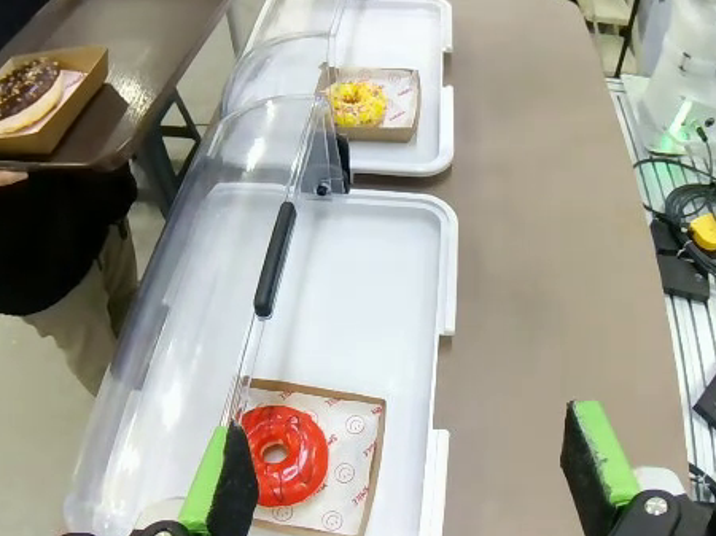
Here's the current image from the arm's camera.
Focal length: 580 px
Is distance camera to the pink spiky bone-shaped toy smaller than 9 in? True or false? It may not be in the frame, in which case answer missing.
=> missing
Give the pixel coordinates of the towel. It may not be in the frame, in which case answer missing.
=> missing
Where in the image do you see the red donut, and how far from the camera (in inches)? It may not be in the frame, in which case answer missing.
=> (285,454), 19.0 in
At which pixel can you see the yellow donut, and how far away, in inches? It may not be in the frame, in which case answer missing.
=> (357,104), 29.7 in
